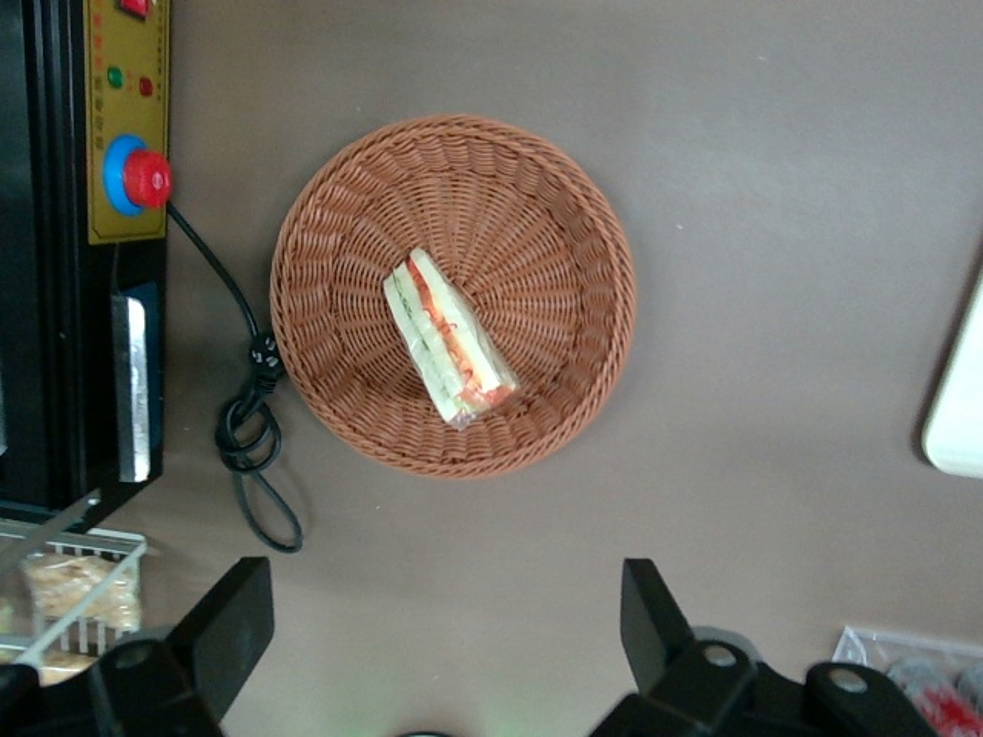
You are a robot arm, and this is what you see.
**Question:** Could you tell me the width of the round reddish-brown basket (cm)? Return JSON.
**Answer:** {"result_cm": 29.0}

**Question:** Depth estimate for the round reddish-brown basket, please. I need it in cm. Return JSON.
**Answer:** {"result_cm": 49.3}

